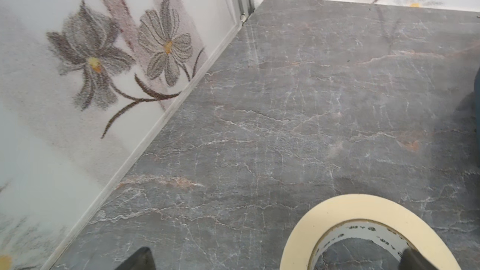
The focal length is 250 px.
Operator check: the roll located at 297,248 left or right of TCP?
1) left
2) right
2)
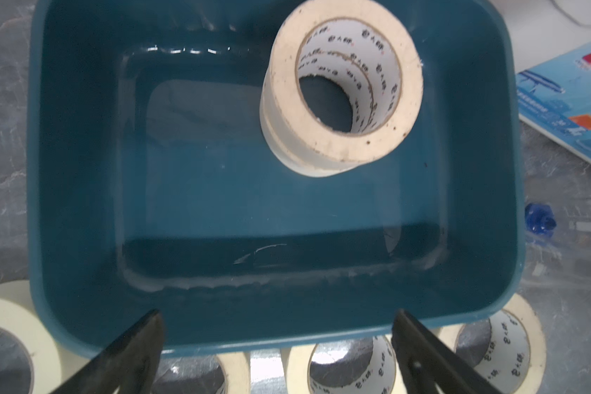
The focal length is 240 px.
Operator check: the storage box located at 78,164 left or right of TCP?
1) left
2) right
1)
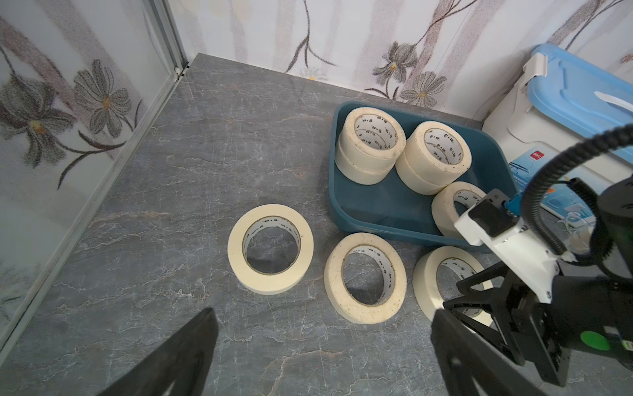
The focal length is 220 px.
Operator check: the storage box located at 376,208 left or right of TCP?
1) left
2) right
2)
